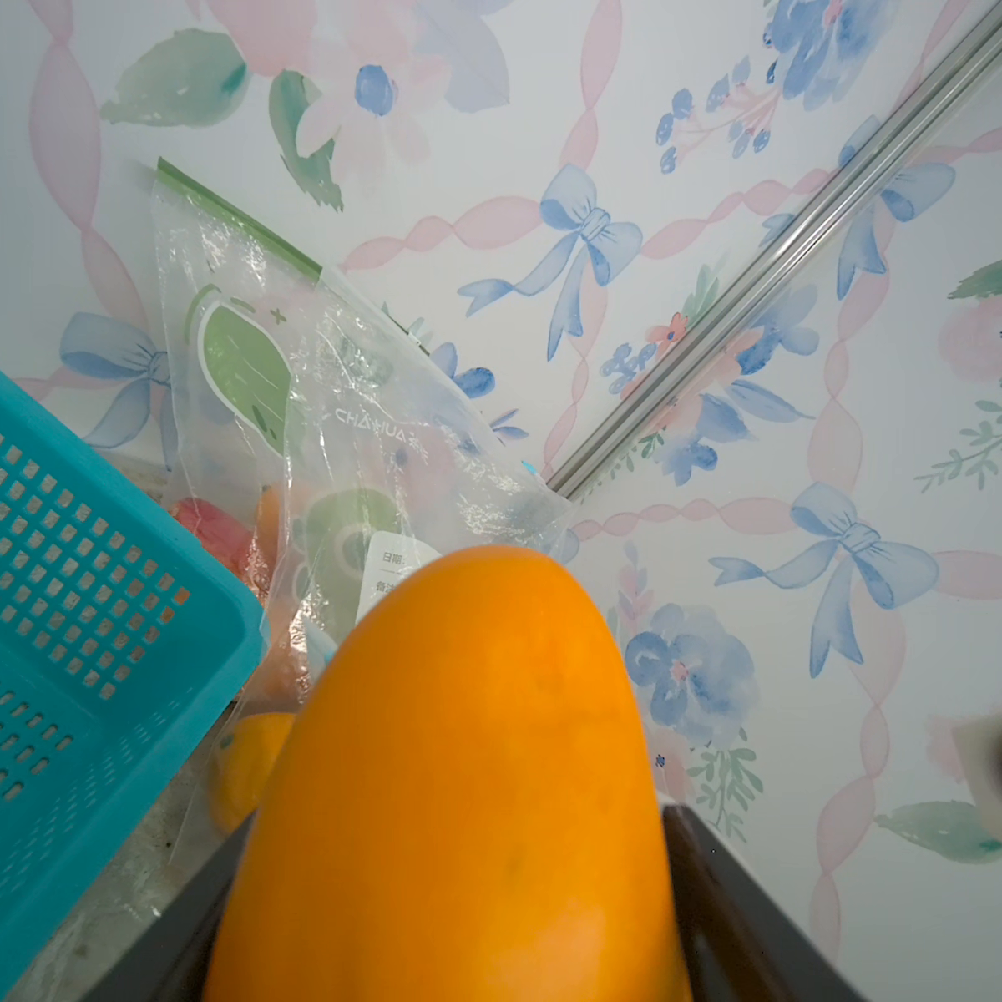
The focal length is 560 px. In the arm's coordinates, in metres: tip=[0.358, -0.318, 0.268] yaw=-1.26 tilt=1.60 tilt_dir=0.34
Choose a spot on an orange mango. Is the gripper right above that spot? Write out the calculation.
Orange mango: pixel (450, 765)
Spot straight below the gripper: (476, 827)
Offset right in the picture ≈ -0.022 m
Offset up in the picture ≈ -0.017 m (as if seen from straight overhead; perspective puts the point's pixel above the landing spot)
Picture right, in the arm's axes = (cos(yaw), sin(yaw)) = (cos(-1.26), sin(-1.26)) = (0.306, -0.952)
Picture up, in the arm's axes = (-sin(yaw), cos(yaw)) = (0.952, 0.306)
Move = offset right · picture right + offset up · picture up = -0.022 · (0.306, -0.952) + (-0.017) · (0.952, 0.306) = (-0.023, 0.016) m
Goal = tip + move = (0.358, -0.318) + (-0.023, 0.016) = (0.335, -0.302) m
Distance to move = √((-0.023)² + 0.016²) = 0.028 m
Lined up (within 0.02 m)? 0.028 ≥ 0.02, so no
